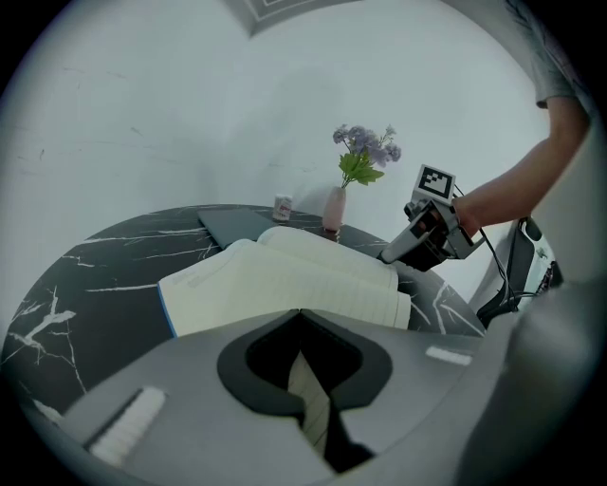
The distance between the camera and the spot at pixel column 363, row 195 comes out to 0.527 metres.
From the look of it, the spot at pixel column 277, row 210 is 0.415 metres from the camera.
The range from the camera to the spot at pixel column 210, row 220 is 0.272 metres.
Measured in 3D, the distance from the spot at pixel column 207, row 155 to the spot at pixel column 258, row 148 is 0.215 metres.
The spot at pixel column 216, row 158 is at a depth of 0.530 metres.
